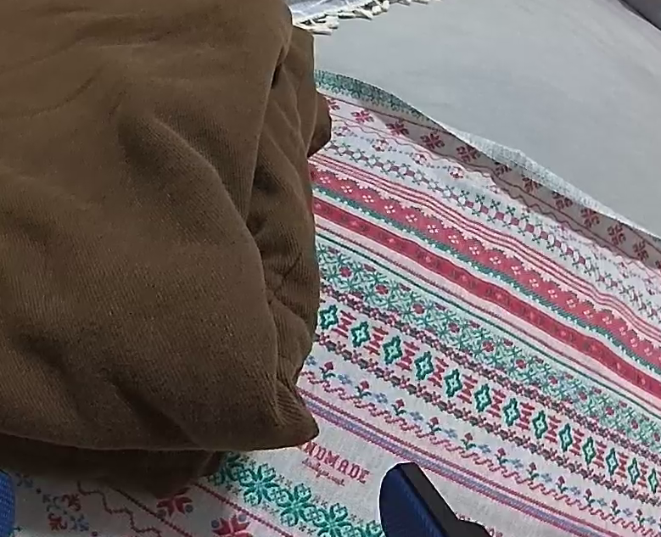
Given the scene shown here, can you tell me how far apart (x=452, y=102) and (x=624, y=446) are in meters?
0.315

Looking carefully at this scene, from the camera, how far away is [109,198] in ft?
0.485

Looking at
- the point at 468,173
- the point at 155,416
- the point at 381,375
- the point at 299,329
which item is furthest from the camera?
the point at 468,173

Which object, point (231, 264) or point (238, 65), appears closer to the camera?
point (231, 264)

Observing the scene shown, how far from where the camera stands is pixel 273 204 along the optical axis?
185mm

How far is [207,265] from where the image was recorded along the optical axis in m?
0.139

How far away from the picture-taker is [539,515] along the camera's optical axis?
21.4 cm

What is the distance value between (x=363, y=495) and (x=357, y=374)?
58 millimetres

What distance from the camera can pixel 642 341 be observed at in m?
0.301

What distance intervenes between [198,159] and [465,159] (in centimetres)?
25.9

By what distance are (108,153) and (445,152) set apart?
0.273 metres

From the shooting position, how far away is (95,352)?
4.89 inches

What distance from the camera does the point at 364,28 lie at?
0.516m

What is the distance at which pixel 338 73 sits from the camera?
0.440 m

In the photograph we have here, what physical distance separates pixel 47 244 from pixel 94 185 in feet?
0.086

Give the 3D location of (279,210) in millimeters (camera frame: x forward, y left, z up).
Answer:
(185, 18, 20)

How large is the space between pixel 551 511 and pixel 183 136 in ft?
0.747

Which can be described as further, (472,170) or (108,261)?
(472,170)

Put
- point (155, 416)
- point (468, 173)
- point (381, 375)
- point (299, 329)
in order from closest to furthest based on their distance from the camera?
point (155, 416), point (299, 329), point (381, 375), point (468, 173)

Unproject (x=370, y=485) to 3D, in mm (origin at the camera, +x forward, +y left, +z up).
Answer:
(207, -20, -89)

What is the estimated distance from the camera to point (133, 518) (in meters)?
0.177

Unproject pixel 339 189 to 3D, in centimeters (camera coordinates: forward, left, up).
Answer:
(32.2, -0.7, 4.8)

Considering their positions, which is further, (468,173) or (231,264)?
(468,173)
